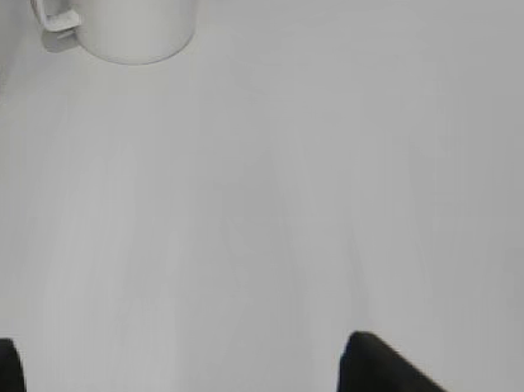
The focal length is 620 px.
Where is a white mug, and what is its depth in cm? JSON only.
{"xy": [131, 18], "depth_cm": 39.5}
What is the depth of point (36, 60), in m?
0.421
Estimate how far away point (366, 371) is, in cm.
10.3
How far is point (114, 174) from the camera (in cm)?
36.1
